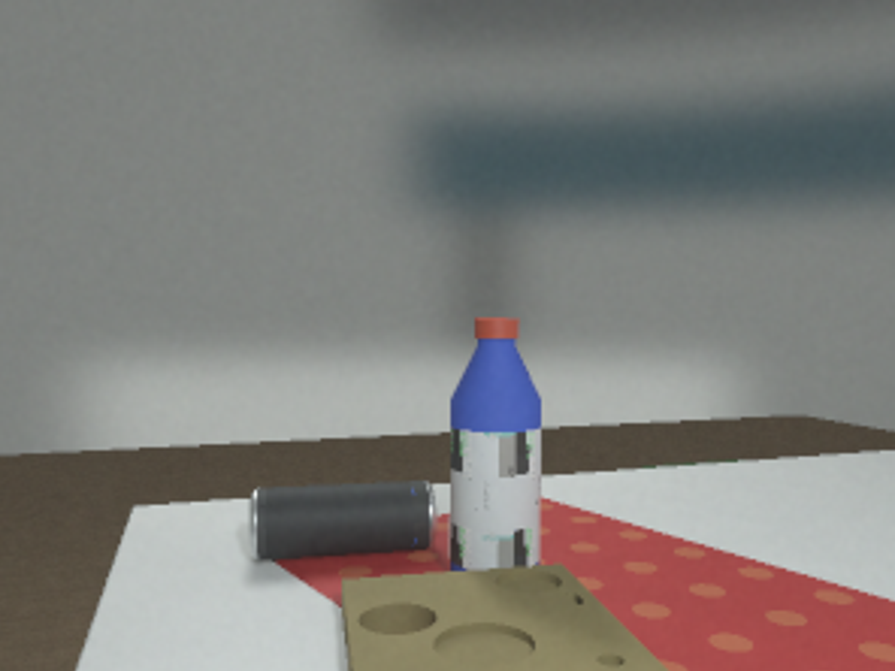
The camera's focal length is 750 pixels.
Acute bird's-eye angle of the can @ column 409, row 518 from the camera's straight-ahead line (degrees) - 79°
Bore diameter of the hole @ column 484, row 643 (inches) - 2.0 inches
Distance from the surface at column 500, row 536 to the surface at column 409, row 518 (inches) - 3.7 inches
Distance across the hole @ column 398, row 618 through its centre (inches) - 1.6 inches
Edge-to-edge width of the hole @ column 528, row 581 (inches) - 1.6 inches
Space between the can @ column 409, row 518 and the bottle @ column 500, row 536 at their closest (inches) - 1.2 inches
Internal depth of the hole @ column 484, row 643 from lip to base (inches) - 0.2 inches
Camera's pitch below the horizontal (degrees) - 2°
